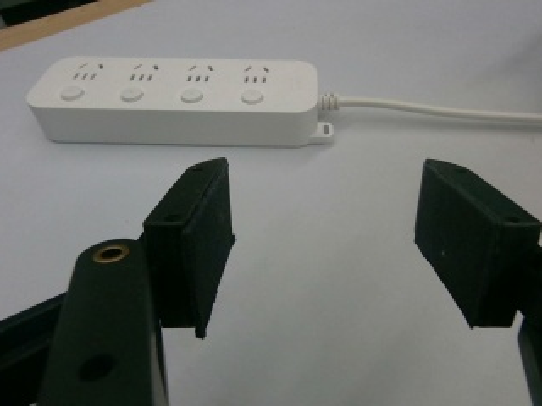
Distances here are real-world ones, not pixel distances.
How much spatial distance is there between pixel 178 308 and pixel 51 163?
0.232 m

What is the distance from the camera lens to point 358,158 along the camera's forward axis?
0.256 m

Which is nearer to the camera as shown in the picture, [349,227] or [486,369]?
[486,369]

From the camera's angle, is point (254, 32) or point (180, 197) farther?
point (254, 32)

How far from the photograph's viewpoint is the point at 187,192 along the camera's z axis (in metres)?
0.089

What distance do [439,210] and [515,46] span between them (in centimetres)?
36.1

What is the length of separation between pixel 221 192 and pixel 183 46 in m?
0.318

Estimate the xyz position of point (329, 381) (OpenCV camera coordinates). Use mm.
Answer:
(26, 80, 162)

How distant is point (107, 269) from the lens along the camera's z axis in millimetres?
72

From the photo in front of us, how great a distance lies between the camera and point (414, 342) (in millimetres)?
171

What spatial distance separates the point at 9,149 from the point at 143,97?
0.107 meters

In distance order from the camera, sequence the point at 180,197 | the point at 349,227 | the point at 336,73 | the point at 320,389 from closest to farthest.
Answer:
the point at 180,197, the point at 320,389, the point at 349,227, the point at 336,73

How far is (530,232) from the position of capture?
0.072 metres

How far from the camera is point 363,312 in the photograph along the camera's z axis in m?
0.182

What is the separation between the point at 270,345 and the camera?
6.87 inches

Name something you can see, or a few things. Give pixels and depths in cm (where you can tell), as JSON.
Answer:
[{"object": "cable", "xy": [490, 117]}, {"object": "strip", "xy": [176, 97], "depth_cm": 25.9}]

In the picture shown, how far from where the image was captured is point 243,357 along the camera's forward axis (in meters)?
0.172

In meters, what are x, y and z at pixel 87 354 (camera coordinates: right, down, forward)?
(-0.026, 0.022, 0.054)
